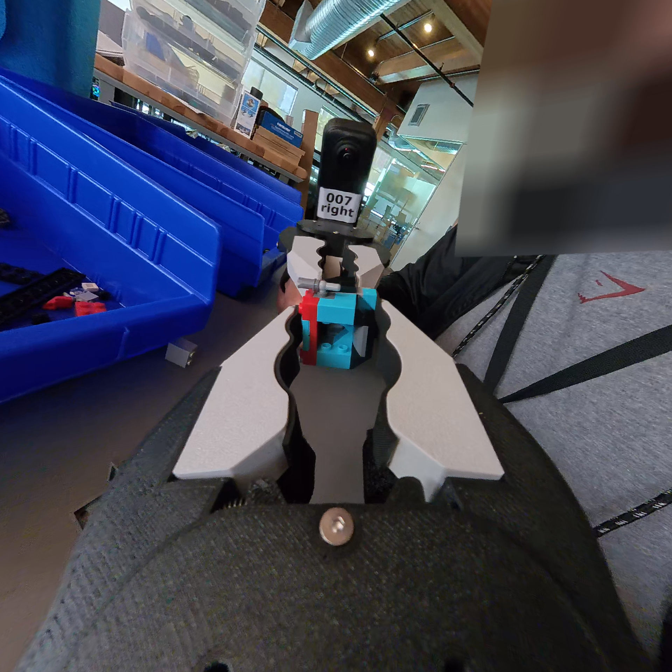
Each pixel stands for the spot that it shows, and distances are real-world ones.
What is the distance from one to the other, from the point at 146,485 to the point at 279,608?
3.8cm

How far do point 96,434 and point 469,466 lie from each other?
0.597ft

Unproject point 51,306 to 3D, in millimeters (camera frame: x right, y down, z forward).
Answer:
(-196, -21, 195)

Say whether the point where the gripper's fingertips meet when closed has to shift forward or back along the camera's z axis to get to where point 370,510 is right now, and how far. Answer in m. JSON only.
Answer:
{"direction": "back", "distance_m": 0.100}

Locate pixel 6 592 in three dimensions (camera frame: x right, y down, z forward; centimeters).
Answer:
(-11.5, 9.0, 9.9)

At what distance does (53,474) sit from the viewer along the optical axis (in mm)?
130

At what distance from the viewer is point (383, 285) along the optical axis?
0.442 meters

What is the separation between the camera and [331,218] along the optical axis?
0.925 ft

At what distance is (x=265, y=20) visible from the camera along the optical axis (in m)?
4.932

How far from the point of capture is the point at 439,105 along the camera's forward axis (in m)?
4.774

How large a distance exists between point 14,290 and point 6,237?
0.089m

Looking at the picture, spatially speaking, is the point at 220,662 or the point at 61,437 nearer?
the point at 220,662

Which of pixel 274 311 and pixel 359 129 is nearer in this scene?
pixel 359 129

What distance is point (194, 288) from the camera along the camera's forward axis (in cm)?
20.7

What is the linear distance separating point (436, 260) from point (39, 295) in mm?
448

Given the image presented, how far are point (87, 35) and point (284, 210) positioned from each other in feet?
1.105

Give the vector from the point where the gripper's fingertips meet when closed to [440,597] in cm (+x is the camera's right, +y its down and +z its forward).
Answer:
(1.5, 5.5, -11.0)

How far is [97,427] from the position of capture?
154 millimetres

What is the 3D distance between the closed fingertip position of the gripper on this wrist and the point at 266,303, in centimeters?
22.6

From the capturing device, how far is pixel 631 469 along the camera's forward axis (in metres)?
0.198

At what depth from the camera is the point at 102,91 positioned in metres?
1.063

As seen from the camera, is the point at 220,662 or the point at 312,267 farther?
the point at 312,267

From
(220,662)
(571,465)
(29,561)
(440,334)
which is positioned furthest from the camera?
(440,334)

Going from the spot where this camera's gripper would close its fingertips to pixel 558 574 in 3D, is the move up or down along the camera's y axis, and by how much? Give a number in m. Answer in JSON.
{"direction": "down", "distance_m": 0.056}

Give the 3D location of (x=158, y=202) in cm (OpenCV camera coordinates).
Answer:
(-12.6, -9.5, 20.0)

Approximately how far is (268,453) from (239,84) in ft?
5.512

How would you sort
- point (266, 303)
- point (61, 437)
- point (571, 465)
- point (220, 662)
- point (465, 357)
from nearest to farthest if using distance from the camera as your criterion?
1. point (220, 662)
2. point (61, 437)
3. point (571, 465)
4. point (465, 357)
5. point (266, 303)
